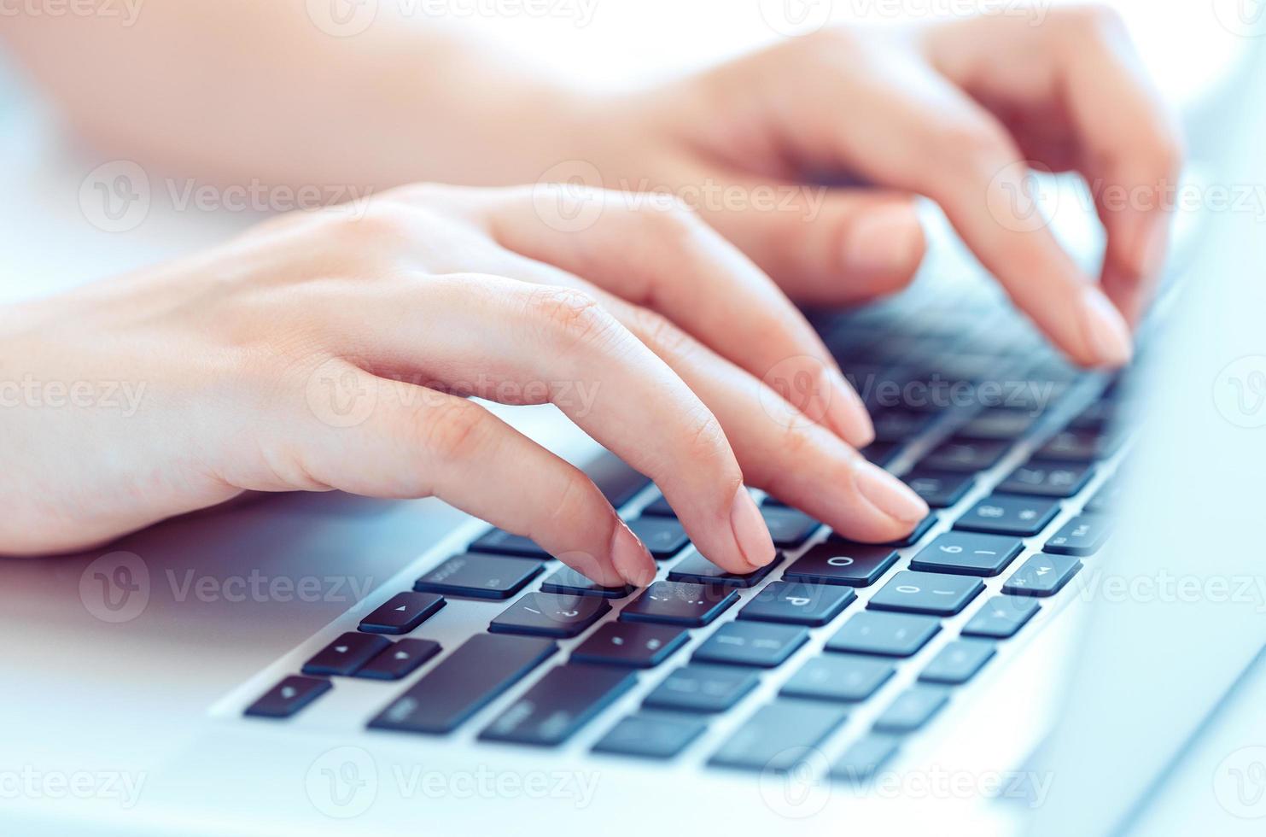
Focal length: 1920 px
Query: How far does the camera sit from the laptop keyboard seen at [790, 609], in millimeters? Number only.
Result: 314
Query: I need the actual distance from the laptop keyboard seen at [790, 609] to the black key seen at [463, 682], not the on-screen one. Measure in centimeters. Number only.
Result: 5.5
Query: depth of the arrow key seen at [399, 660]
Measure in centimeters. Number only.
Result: 30.7
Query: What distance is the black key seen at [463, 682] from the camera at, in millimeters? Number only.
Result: 298
